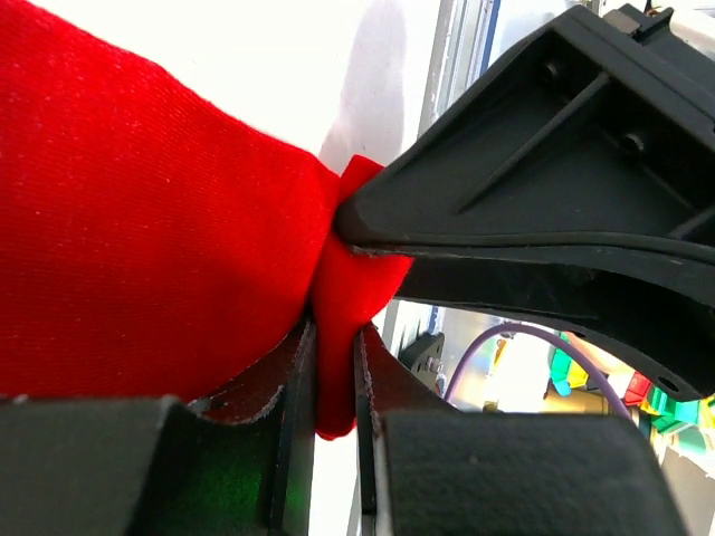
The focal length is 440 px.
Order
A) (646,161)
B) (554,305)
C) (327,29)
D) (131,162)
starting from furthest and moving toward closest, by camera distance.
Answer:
(554,305) → (327,29) → (646,161) → (131,162)

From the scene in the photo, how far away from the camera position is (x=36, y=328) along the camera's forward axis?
2.74 inches

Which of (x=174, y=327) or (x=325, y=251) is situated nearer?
(x=174, y=327)

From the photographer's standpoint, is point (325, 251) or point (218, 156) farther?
point (325, 251)

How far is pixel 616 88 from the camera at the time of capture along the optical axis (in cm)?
10.2

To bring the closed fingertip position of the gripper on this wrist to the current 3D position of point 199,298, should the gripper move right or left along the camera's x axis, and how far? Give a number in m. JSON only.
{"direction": "left", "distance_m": 0.029}

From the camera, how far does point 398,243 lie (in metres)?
0.119

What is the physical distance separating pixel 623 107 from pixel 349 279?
0.082m

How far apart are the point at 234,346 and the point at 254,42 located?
7.4 centimetres

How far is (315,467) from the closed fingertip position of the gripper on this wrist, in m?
0.089

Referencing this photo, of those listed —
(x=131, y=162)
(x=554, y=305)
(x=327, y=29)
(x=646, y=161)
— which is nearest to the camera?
(x=131, y=162)

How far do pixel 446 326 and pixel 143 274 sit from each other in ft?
0.956

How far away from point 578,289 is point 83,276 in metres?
0.146

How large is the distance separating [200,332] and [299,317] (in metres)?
0.035

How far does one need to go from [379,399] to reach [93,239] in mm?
56

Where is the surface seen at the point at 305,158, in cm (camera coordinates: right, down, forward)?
(-1.4, -3.1, 12.0)

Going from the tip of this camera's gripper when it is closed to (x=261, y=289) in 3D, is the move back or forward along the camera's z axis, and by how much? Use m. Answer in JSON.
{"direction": "back", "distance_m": 0.036}

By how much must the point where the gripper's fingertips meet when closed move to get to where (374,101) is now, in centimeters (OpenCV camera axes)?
(1.3, -8.2, 1.6)

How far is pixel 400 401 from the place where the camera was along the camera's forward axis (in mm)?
77

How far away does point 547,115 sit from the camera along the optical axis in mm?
119

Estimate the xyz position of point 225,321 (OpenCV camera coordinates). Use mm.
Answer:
(-32, 12, 106)

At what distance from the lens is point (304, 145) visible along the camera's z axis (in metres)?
0.133

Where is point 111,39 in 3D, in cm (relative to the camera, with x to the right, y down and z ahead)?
(-4.3, -4.0, 7.5)

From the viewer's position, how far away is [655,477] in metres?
0.030

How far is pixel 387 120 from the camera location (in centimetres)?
17.9

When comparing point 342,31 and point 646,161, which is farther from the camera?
point 342,31

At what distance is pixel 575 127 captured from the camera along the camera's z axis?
11.1 centimetres
